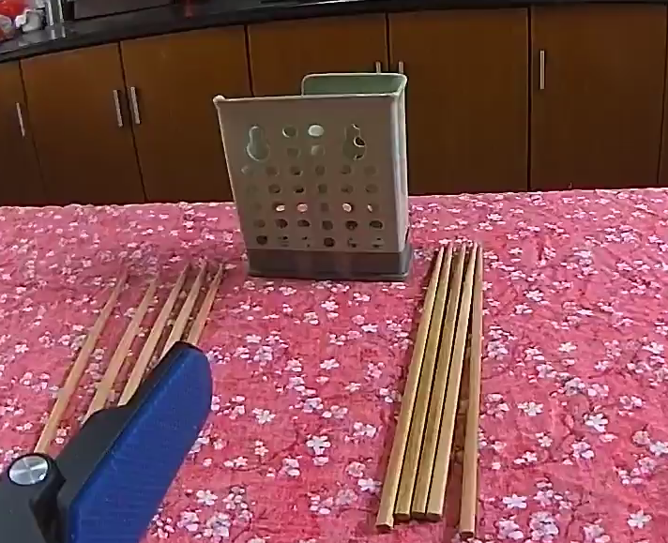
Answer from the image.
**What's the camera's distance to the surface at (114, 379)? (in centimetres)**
about 34.6 cm

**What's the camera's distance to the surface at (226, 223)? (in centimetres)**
about 53.3 cm

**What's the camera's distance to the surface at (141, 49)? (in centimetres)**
about 142.9 cm

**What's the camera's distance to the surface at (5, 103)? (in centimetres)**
about 154.1 cm

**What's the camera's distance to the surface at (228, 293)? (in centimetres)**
about 43.1 cm

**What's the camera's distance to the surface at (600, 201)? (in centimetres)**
about 49.7 cm

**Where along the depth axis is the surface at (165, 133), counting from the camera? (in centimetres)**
about 154.4 cm

